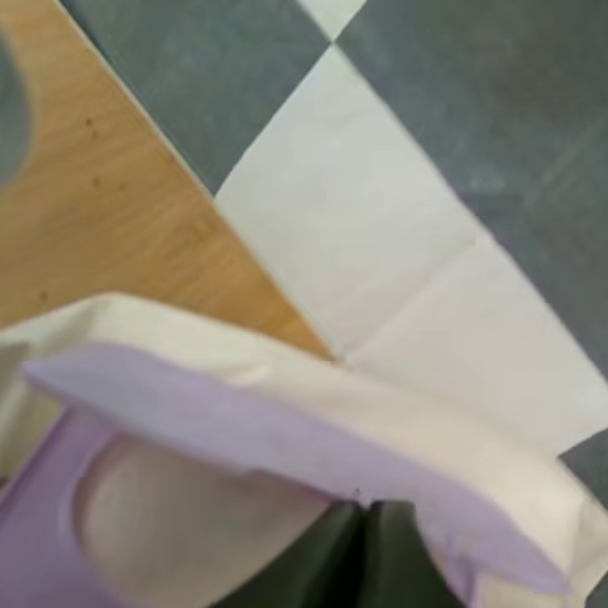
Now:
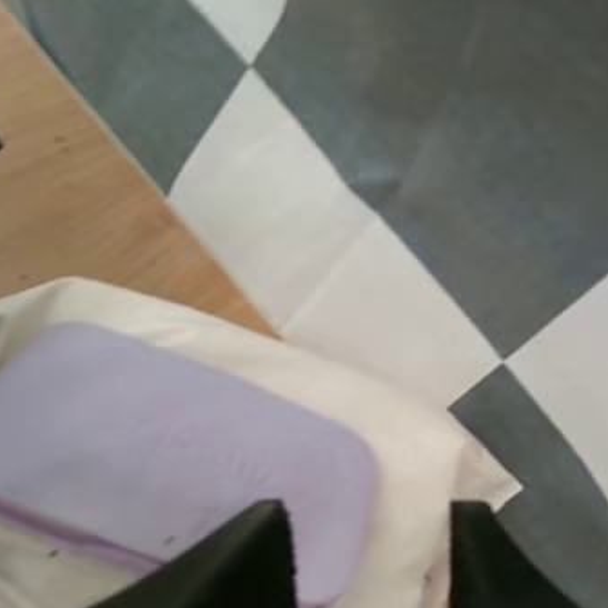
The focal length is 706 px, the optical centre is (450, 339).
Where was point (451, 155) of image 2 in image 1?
[605, 168]
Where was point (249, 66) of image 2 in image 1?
[332, 41]
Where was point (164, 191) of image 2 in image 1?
[210, 189]
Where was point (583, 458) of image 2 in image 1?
out of view
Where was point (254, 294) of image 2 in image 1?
[317, 315]
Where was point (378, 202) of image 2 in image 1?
[490, 217]
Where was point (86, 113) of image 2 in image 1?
[120, 90]
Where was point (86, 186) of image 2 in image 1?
[120, 178]
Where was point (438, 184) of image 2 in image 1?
[578, 202]
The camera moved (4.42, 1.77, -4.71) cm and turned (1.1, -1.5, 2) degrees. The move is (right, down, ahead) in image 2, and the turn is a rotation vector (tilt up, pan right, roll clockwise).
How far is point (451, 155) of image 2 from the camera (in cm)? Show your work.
Same point in image 1: (605, 168)
Lens distortion: small
Corrected for the turn = (605, 168) rotated by (-1.1, 1.5, -2) degrees = (618, 176)
Shift in x = 618 - 451 = 167 px
Pixels from centre = 618 - 450 = 168 px
Depth = (focal length · move right - pixels from centre · move ahead) / shift = (706 · 4.42 - 168 · (-4.71)) / 167 = (3120.52 - (-791.28)) / 167 = 3911.8 / 167 = 23.4 cm
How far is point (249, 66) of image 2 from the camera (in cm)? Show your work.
Same point in image 1: (332, 41)
Lens distortion: small
Corrected for the turn = (332, 41) rotated by (-1.1, 1.5, -2) degrees = (342, 62)
Shift in x = 342 - 249 = 93 px
Pixels from centre = 342 - 450 = -108 px
Depth = (focal length · move right - pixels from centre · move ahead) / shift = (706 · 4.42 - (-108) · (-4.71)) / 93 = (3120.52 - 508.68) / 93 = 2611.84 / 93 = 28.1 cm
